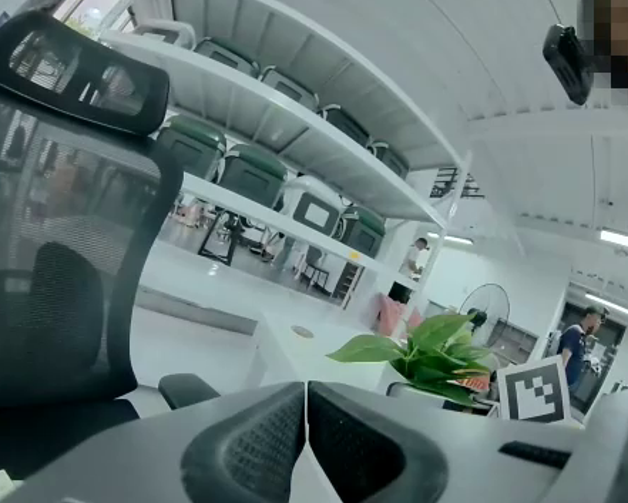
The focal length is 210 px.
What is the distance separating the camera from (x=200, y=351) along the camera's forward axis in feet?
3.743

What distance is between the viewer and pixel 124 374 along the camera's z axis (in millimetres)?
325

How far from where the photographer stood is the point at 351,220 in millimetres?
1141

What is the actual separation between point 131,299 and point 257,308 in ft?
1.985

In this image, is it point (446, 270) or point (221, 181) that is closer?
point (221, 181)

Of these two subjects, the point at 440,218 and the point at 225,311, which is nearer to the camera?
the point at 225,311

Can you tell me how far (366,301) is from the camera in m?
1.706

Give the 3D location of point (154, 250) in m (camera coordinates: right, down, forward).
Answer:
(-0.843, -0.024, 0.986)

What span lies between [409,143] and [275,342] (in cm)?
148.6

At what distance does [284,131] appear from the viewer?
3.325ft

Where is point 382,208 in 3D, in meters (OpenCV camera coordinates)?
(0.511, -0.325, 1.587)

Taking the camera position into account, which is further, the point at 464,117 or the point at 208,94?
the point at 464,117

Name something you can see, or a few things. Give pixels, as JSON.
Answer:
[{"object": "plant", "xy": [435, 351]}]

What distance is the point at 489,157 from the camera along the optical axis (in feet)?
7.330

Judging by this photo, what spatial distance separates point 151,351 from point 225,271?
635mm

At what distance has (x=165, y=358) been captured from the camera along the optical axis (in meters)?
0.940

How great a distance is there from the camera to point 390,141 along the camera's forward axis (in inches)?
55.59

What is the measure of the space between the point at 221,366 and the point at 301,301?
65.3cm
